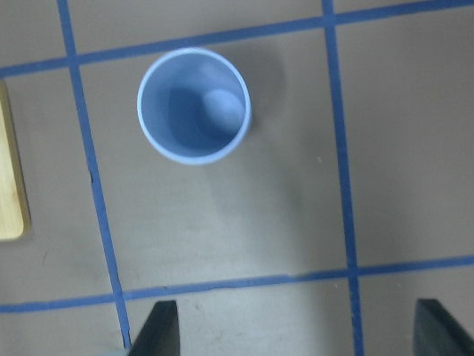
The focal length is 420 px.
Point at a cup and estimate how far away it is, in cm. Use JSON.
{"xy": [193, 104], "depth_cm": 39.1}
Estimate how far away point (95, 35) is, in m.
0.388
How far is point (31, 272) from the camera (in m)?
0.433
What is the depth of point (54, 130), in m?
0.406
